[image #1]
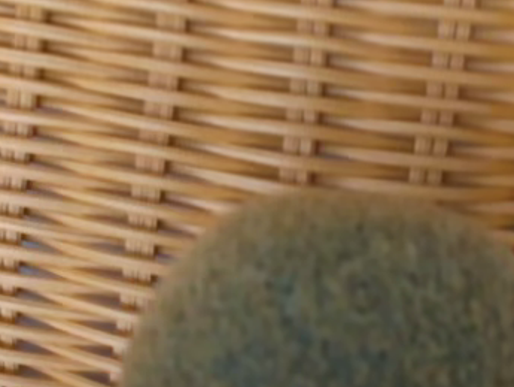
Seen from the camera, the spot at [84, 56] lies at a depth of 0.160 m.
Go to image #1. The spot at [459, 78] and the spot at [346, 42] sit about 0.020 m from each other.
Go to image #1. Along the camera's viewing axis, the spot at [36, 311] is 0.168 m out.
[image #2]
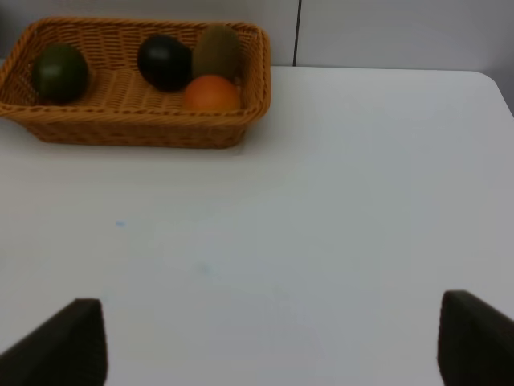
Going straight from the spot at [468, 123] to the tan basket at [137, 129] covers 0.407 m.
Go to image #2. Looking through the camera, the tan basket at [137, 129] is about 0.532 m away.
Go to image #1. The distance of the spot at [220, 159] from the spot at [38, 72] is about 0.035 m.
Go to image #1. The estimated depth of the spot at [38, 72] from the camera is 0.161 m.
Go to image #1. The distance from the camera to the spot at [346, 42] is 0.153 m.
